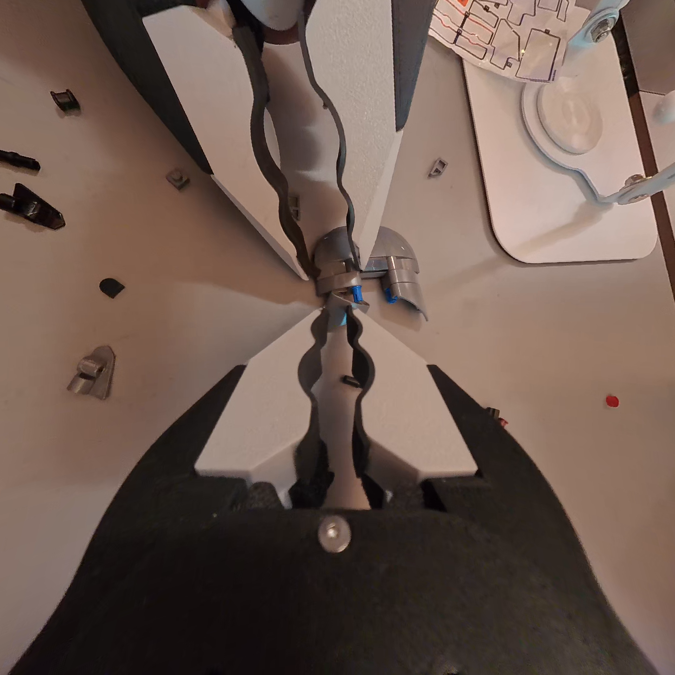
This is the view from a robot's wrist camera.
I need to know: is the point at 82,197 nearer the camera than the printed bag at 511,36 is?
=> yes
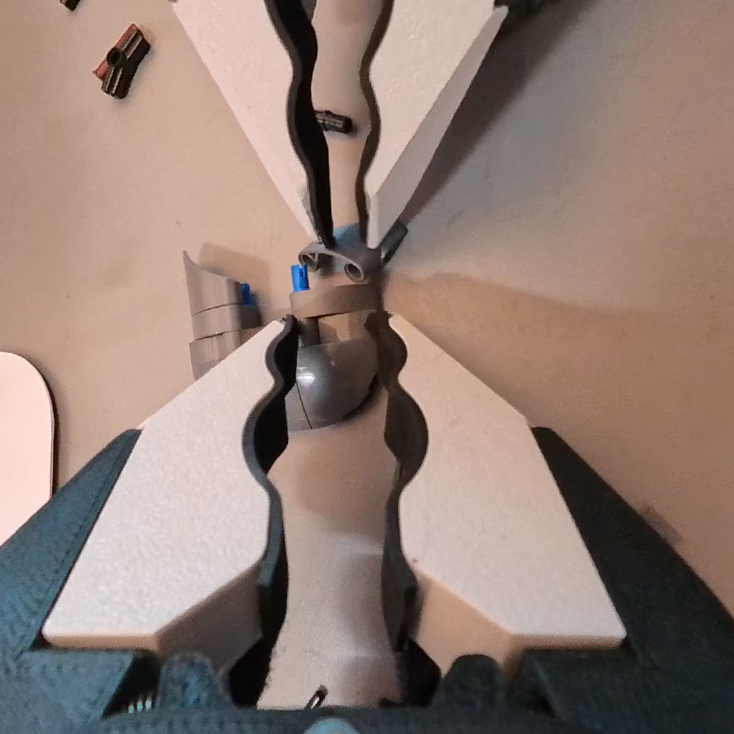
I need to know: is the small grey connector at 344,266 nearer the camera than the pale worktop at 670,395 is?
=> no
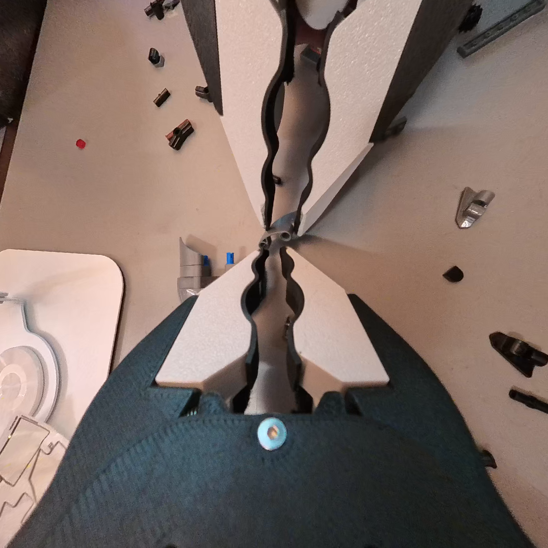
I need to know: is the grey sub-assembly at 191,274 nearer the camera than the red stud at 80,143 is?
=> yes
